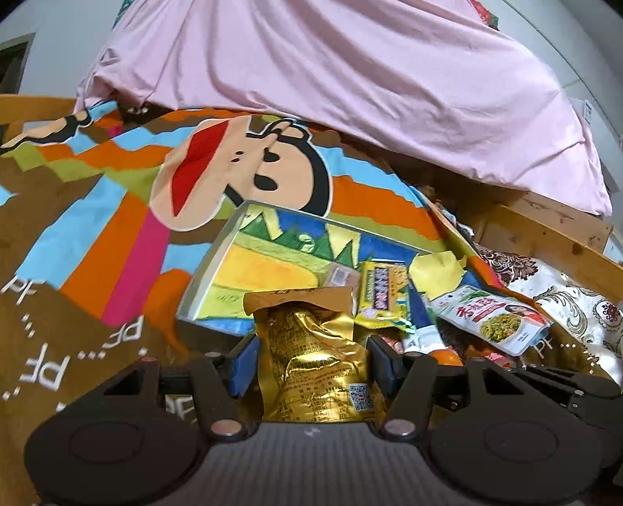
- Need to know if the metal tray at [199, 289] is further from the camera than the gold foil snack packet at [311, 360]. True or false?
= True
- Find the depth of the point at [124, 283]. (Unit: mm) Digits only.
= 222
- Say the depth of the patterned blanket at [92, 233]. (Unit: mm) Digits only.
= 234
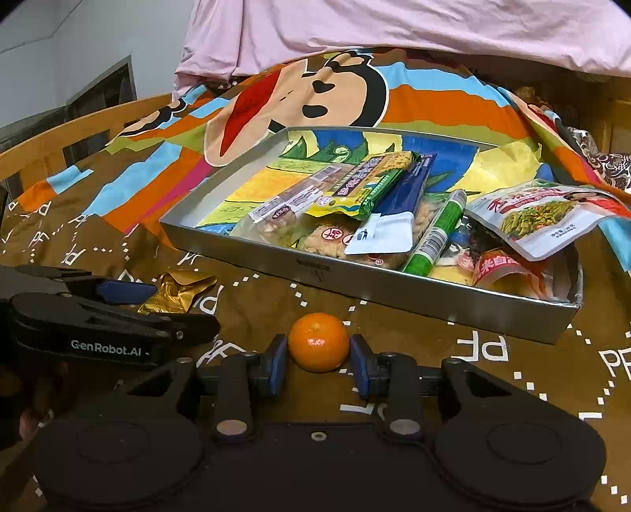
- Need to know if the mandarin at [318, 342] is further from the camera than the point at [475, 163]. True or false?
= False
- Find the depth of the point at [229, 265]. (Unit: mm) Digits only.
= 242
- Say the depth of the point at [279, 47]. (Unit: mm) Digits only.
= 605
